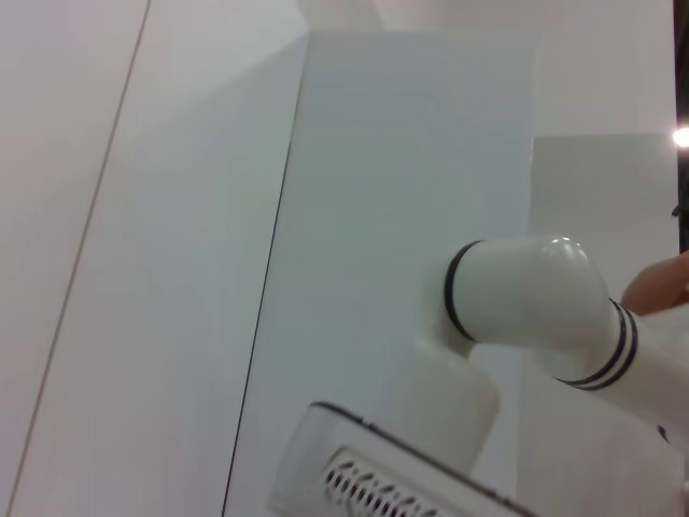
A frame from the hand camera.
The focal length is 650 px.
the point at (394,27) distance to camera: 1689 millimetres
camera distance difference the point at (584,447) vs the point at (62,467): 1025 millimetres
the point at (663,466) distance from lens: 1585 millimetres
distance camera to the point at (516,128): 1013 millimetres
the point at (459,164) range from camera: 1009 millimetres
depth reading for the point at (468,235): 965 millimetres
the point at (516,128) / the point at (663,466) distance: 1034 millimetres
